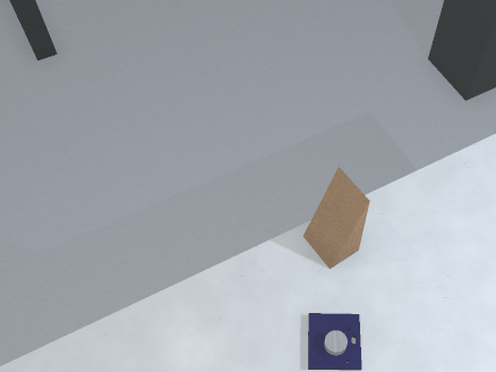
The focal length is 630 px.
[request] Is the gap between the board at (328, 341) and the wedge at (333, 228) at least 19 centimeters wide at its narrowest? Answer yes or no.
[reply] No
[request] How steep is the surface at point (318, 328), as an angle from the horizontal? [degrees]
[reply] 0°
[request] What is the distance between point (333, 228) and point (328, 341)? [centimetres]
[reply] 19 centimeters
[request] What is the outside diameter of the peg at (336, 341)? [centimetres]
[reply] 4 centimeters
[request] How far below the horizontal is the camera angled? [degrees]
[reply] 56°
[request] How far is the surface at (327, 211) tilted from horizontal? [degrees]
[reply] 69°
